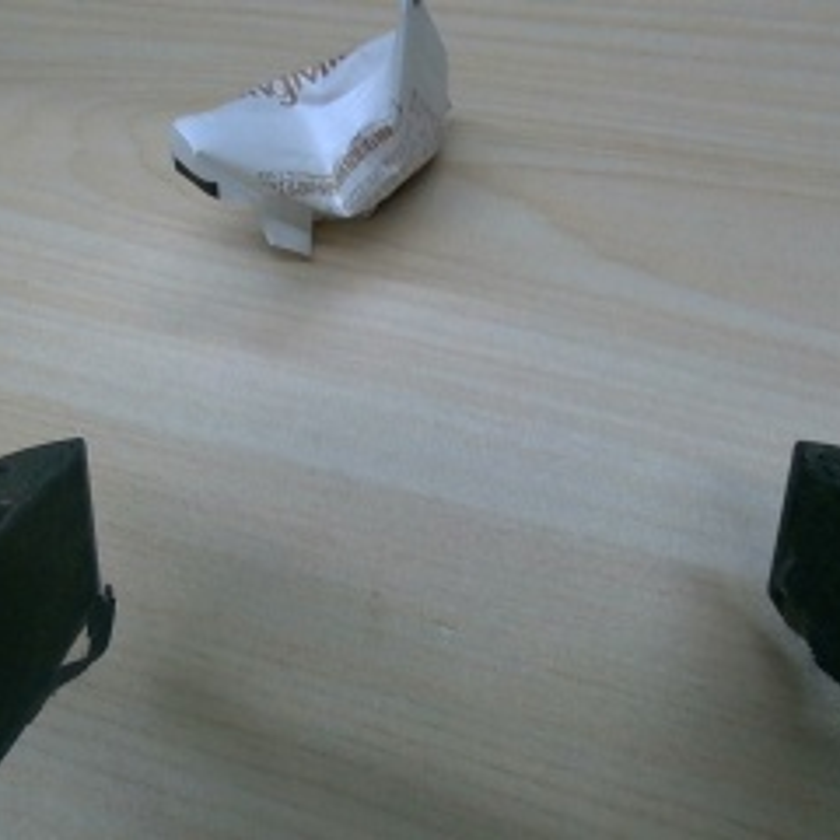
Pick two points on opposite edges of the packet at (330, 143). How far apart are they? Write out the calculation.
Real size ≈ 2.7 cm
Opposite edges: (294, 73), (367, 212)
Size in pixels = √((367 − 294)² + (212 − 73)²) = 157 px
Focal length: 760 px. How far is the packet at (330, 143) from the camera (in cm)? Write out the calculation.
Distance = focal length × real size ÷ size in pixels = 760 × 2.7 ÷ 157 = 13.1 cm
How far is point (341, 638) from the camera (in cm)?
10.7
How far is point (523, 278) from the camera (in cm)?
13.5
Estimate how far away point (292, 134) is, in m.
0.124
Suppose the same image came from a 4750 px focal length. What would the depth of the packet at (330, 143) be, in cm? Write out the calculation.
Distance = focal length × real size ÷ size in pixels = 4750 × 2.7 ÷ 157 = 81.7 cm
